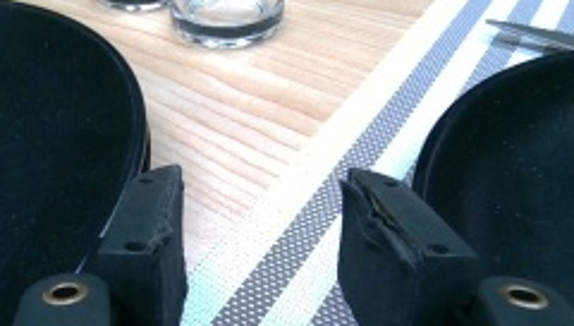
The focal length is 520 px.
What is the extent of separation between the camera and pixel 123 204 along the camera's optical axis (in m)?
0.09

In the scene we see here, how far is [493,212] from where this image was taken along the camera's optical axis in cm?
16.4

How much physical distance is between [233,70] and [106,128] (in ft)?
0.31

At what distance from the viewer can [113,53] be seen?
17.4 centimetres

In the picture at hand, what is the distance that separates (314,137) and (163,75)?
0.258ft

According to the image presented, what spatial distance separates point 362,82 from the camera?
236mm

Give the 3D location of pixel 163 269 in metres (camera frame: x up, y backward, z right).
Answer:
(-0.016, -0.077, -0.019)

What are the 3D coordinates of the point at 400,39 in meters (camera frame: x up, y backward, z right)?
(0.060, -0.266, 0.054)

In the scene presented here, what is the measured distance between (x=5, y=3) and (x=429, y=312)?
203mm

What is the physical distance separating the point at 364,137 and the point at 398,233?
12.5cm

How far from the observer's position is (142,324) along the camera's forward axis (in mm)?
74

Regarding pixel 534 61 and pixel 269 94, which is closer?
pixel 534 61

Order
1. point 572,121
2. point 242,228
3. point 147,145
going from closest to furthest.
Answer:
point 147,145, point 242,228, point 572,121

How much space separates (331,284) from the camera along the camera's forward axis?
0.506 feet

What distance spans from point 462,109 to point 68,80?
0.14m

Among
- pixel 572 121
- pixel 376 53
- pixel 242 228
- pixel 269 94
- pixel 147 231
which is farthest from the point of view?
pixel 376 53

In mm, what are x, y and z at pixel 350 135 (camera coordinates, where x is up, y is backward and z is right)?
(10, -207, 24)

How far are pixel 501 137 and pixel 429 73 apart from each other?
0.226 ft

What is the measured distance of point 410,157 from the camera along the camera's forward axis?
0.653 ft

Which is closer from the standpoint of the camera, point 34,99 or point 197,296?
point 197,296

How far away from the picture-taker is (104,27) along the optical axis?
265mm

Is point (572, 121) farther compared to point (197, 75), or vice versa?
point (197, 75)

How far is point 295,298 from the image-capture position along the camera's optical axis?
14.9 centimetres
